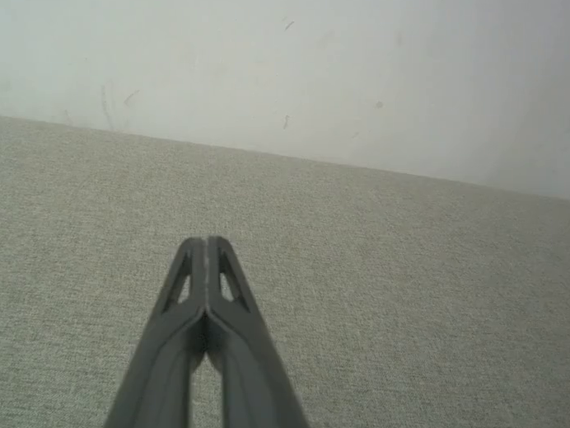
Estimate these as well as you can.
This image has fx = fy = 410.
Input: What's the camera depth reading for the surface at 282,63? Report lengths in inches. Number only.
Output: 21.7
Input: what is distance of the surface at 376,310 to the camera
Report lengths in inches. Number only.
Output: 11.0
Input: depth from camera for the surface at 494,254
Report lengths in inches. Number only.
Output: 14.9
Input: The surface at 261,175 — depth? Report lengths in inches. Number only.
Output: 16.2
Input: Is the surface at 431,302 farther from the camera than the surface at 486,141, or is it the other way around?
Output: surface at 486,141
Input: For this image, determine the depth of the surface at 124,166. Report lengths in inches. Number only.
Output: 14.3
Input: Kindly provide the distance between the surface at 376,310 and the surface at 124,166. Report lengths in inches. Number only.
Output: 9.8
